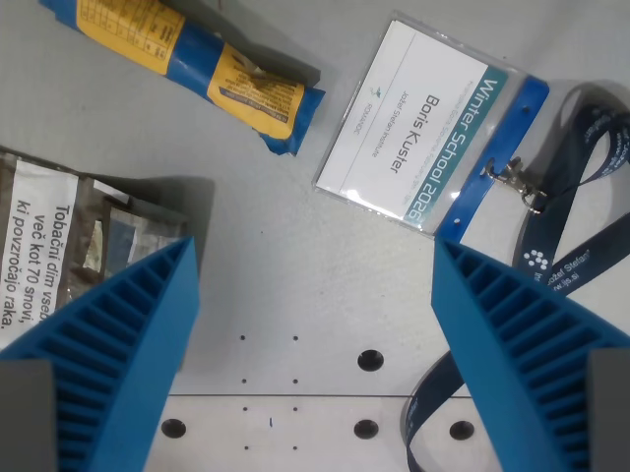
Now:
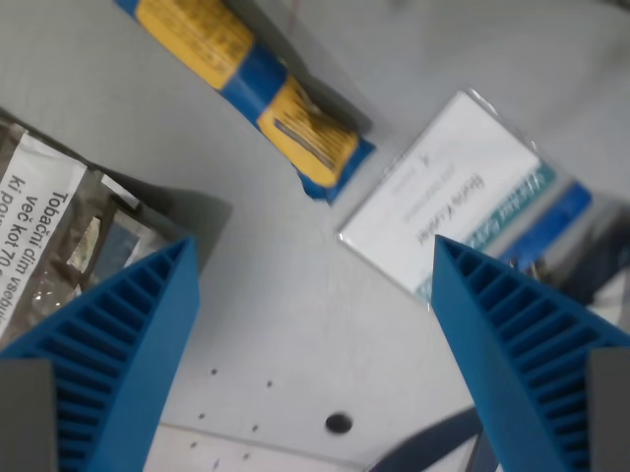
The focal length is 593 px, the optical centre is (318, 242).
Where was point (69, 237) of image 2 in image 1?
[80, 244]
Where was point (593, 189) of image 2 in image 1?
[547, 79]
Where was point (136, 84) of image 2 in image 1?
[98, 91]
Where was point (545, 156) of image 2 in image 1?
[493, 61]
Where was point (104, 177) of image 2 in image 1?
[95, 182]
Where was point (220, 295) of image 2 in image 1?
[227, 266]
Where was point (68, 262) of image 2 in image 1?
[84, 265]
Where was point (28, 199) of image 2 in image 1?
[36, 218]
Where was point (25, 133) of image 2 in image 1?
[18, 159]
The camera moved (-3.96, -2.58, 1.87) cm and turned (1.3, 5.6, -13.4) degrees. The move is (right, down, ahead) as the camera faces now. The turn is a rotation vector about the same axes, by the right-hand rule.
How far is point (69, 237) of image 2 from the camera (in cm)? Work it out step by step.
Match in image 1: (80, 244)
Lens distortion: small
Without the rotation = (80, 244) rotated by (-1.3, -5.6, 13.4) degrees = (15, 193)
Shift in x = 15 − 69 = -54 px
Pixels from centre = 15 − 318 = -303 px
Depth = (focal length × move right − pixels from centre × move ahead) / shift = (593 × (-3.96) − (-303) × 1.87) / (-54) = (-2348.28 − (-566.61)) / (-54) = -1781.67 / (-54) = 33.0 cm
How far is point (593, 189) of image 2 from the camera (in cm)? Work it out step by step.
Match in image 1: (547, 79)
Lens distortion: small
Without the rotation = (547, 79) rotated by (-1.3, -5.6, 13.4) degrees = (510, 147)
Shift in x = 510 − 593 = -83 px
Pixels from centre = 510 − 318 = 192 px
Depth = (focal length × move right − pixels from centre × move ahead) / shift = (593 × (-3.96) − 192 × 1.87) / (-83) = (-2348.28 − 359.04) / (-83) = -2707.32 / (-83) = 32.6 cm
